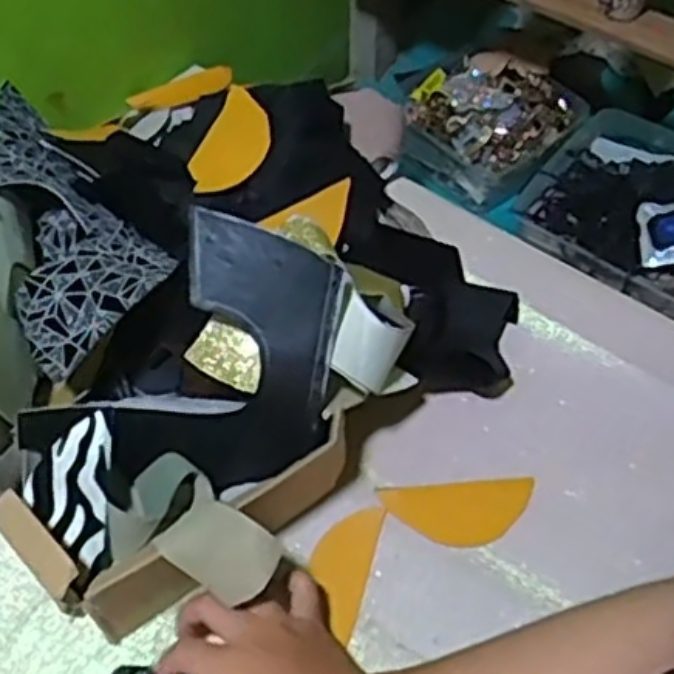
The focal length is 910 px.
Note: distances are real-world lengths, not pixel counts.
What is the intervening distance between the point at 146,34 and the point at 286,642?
53.4 centimetres

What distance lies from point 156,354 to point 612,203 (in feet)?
1.55

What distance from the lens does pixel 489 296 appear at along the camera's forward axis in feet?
2.32

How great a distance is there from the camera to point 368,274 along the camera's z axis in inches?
27.50

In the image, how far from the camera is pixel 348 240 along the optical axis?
0.69 meters

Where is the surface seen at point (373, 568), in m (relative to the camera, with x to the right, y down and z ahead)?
(0.023, 0.151, 0.613)

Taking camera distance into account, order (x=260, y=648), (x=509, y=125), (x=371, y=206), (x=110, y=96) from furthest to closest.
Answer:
(x=509, y=125) → (x=110, y=96) → (x=371, y=206) → (x=260, y=648)

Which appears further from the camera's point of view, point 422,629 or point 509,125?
point 509,125

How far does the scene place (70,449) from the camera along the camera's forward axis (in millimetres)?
546

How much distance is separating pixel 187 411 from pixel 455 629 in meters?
0.22

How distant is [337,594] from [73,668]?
0.17m

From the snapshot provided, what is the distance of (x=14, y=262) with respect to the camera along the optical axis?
1.894 ft

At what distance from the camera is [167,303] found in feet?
2.04

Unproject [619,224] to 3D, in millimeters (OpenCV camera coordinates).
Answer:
(259, -105, 851)

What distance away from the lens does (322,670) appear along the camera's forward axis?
51.6 centimetres

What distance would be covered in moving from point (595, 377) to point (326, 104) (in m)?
0.28

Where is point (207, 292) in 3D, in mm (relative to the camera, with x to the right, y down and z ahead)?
(-78, -27, 542)

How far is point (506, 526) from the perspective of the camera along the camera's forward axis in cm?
64.2

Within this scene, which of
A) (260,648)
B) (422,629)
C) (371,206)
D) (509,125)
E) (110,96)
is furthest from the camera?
(509,125)

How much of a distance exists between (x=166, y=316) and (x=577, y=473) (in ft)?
1.01

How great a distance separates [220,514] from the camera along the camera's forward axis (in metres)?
0.52

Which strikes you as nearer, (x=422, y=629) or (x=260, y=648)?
(x=260, y=648)

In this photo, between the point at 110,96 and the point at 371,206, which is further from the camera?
the point at 110,96
